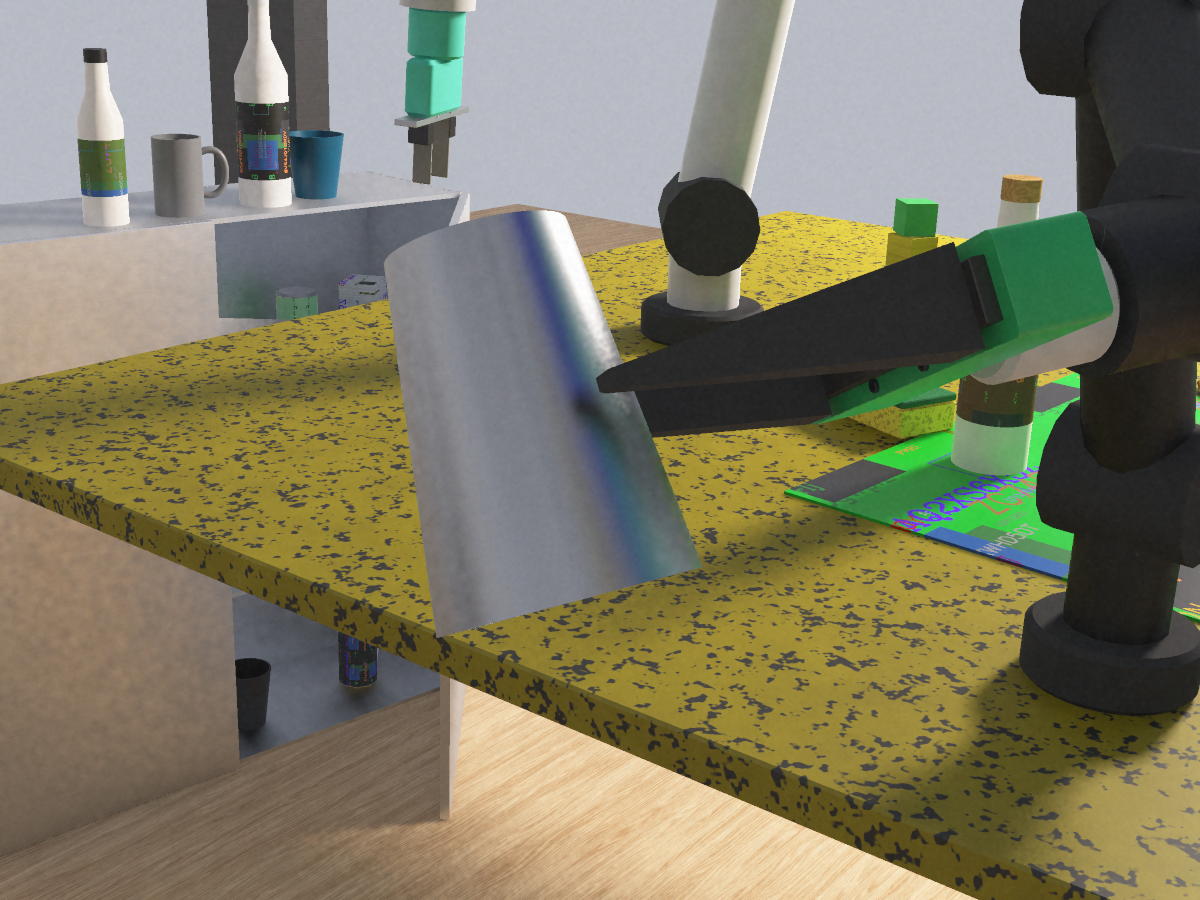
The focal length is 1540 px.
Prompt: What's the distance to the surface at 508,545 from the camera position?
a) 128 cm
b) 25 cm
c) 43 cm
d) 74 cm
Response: c)

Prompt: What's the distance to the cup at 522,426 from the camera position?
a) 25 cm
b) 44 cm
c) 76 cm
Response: b)

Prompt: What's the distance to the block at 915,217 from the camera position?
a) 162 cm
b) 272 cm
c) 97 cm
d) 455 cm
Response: a)

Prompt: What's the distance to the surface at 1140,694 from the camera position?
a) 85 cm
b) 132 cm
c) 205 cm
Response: a)

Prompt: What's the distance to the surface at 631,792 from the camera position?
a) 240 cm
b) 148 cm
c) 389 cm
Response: a)

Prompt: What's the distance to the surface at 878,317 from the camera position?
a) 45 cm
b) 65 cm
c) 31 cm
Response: a)

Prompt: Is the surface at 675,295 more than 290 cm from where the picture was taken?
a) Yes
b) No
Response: b)

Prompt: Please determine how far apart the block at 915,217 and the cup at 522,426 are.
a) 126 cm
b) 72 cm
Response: a)

